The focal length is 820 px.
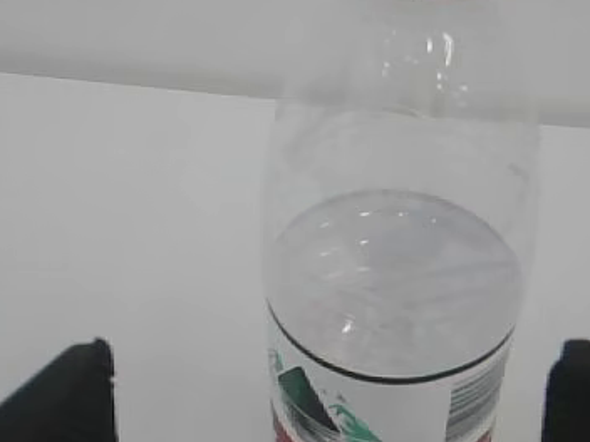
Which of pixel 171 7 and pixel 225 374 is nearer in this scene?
pixel 225 374

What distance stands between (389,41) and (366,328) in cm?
6.3

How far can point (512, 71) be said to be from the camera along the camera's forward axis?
1.513 ft

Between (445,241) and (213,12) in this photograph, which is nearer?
(445,241)

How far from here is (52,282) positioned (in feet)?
1.256

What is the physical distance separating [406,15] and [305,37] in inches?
13.49

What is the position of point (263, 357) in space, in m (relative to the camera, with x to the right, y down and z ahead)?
(-0.013, 0.057, 0.345)

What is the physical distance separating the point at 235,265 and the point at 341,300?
0.214 metres

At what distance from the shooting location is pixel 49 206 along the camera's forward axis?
425mm

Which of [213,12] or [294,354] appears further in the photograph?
[213,12]

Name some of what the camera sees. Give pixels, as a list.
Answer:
- uncapped Nongfu Spring water bottle (399, 280)

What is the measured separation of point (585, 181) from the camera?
1.421ft

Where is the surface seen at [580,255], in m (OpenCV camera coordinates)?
(0.137, 0.016, 0.389)

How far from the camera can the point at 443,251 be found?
0.173 m

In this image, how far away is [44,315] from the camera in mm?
367

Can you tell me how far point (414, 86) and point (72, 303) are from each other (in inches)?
10.11

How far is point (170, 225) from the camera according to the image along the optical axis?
0.412m

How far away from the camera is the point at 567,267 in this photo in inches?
15.09
